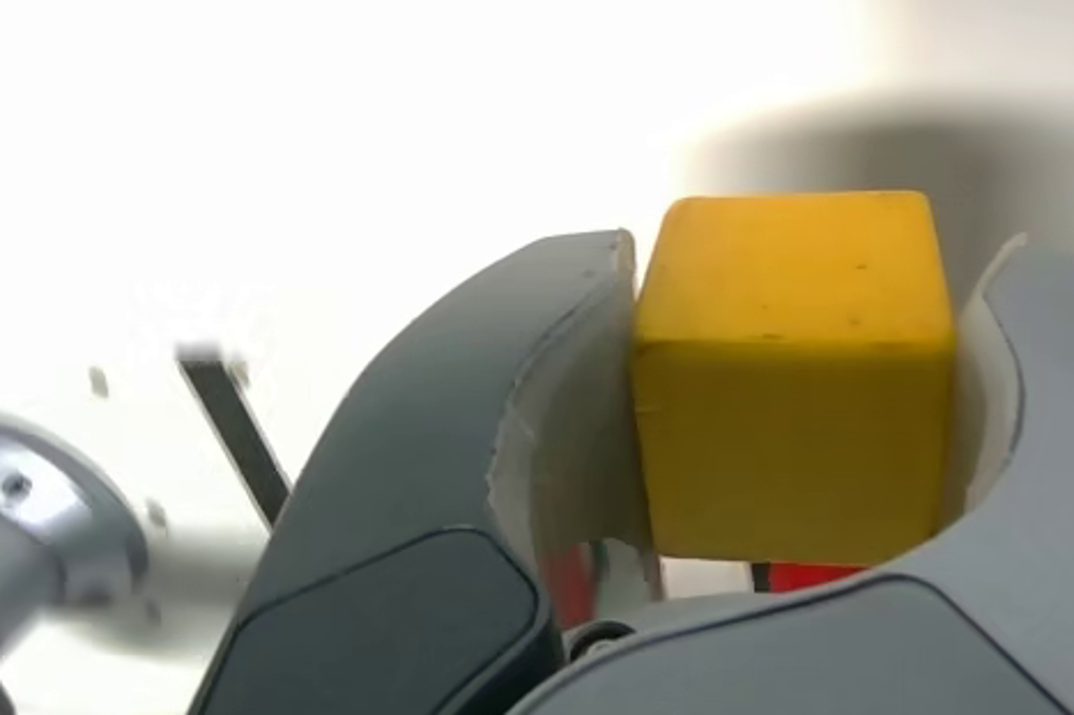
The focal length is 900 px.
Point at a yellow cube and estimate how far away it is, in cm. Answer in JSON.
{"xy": [796, 371], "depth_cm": 10.8}
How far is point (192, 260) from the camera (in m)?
0.293
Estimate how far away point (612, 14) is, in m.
0.222
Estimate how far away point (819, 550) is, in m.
0.122
